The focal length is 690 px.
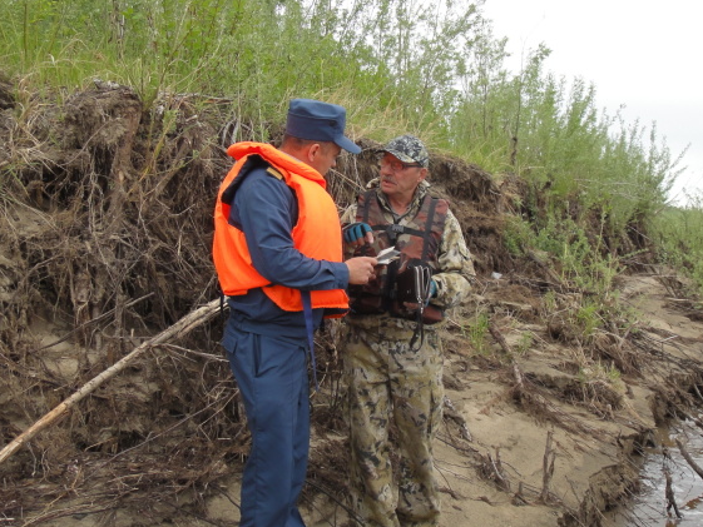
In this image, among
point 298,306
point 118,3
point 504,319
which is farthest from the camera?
point 504,319

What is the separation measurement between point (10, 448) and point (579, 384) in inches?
200

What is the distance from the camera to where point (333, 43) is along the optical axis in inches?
272

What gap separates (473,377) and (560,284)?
293cm

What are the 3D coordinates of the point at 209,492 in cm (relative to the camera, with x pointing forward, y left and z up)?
(376, 75, -122)

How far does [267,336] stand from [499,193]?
269 inches

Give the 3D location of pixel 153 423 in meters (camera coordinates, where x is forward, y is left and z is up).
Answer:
(4.00, 1.12, -0.91)

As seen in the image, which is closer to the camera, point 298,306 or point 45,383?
point 298,306

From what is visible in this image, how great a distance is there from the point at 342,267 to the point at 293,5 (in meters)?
4.15

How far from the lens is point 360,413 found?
3626 millimetres

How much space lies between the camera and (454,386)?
6.05 meters

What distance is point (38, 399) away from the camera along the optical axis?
12.1 feet

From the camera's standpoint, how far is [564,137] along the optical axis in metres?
10.7

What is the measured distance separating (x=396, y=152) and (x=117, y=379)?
202 cm

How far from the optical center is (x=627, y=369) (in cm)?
744

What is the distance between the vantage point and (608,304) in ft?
27.0

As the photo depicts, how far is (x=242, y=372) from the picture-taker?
2992 millimetres

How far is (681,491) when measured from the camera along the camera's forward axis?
5986 millimetres

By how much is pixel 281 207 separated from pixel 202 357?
1.67 metres

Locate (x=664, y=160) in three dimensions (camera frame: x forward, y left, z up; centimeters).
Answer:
(1259, -581, 191)

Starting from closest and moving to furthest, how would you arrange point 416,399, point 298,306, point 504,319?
point 298,306
point 416,399
point 504,319

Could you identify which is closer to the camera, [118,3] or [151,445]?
[151,445]
